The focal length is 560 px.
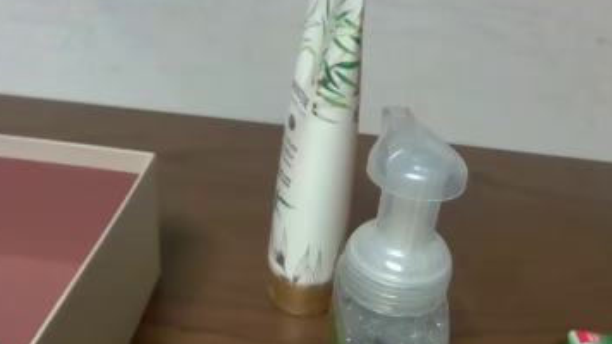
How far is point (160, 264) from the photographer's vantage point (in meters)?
0.391

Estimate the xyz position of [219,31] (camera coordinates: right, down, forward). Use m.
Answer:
(-0.090, -0.145, 0.589)

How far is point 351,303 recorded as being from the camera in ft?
0.685

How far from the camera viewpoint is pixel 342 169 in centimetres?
31.4

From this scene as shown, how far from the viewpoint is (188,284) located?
37.5 cm

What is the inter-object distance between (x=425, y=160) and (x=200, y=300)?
222 millimetres

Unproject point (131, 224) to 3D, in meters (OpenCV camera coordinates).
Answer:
(-0.093, 0.028, 0.299)

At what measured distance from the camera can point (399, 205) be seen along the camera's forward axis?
194mm

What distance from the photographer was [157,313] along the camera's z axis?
13.66 inches

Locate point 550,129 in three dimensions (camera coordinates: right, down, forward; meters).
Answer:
(0.272, -0.046, 0.618)

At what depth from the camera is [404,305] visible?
0.197m

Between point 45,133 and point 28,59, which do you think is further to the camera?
point 28,59

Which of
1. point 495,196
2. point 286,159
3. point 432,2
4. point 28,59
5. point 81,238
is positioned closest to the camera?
point 286,159

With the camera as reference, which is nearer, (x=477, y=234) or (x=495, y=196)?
(x=477, y=234)

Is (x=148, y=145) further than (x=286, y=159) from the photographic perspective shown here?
Yes

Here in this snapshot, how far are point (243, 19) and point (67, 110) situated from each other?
0.698 ft

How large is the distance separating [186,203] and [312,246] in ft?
0.559

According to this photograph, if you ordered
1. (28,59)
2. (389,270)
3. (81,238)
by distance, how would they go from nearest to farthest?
(389,270) → (81,238) → (28,59)

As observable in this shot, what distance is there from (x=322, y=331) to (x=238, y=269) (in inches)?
3.23

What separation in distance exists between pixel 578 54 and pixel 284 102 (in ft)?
1.025

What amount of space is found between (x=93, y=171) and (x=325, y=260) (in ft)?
0.490

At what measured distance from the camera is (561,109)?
608 mm

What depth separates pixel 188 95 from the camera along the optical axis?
2.038ft
